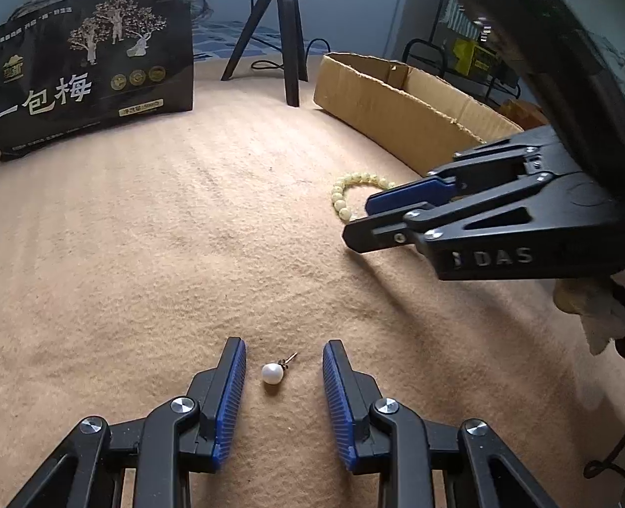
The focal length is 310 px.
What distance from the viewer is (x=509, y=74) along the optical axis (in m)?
1.811

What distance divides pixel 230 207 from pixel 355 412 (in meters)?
0.142

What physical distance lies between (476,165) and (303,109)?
226mm

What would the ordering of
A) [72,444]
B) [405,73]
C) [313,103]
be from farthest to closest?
[405,73] → [313,103] → [72,444]

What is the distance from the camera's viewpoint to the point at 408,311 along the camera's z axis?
6.03 inches

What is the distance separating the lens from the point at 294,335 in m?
0.132

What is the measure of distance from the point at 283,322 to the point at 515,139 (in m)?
0.165

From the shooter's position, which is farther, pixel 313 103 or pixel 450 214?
pixel 313 103

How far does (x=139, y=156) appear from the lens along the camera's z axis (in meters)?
0.206

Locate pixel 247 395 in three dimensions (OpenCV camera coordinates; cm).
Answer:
(-2.5, 5.6, 11.0)

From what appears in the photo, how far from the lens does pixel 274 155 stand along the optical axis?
0.231 m

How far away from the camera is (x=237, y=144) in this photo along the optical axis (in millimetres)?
234

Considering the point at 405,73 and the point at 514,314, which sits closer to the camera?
the point at 514,314

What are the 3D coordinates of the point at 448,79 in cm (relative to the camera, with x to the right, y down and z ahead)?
(118.7, -148.5, 212.0)

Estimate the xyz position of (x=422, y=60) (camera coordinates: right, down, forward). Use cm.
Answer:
(74.4, -125.2, 160.9)

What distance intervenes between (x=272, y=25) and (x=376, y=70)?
1.461 m

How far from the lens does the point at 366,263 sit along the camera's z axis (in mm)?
170

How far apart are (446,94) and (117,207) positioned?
398 millimetres

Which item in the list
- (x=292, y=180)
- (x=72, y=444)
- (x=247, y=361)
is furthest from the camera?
(x=292, y=180)

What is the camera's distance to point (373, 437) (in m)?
0.069

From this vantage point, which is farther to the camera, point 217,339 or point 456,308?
point 456,308

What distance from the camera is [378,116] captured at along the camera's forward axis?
25.6 centimetres

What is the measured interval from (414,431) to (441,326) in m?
0.096
